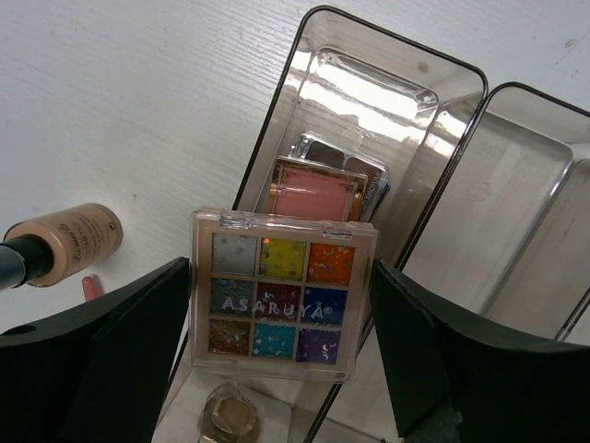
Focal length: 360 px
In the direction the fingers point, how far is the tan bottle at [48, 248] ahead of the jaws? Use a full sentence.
The approach depth from the fingertips to the tan bottle at [48, 248] is about 0.023 meters.
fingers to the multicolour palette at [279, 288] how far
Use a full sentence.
Measured at the fingertips, my distance to the multicolour palette at [279, 288] is 0.012 meters.
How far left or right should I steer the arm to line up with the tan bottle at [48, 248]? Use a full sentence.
With respect to the gripper tips, the lateral displacement of the tan bottle at [48, 248] is 0.119 meters left.
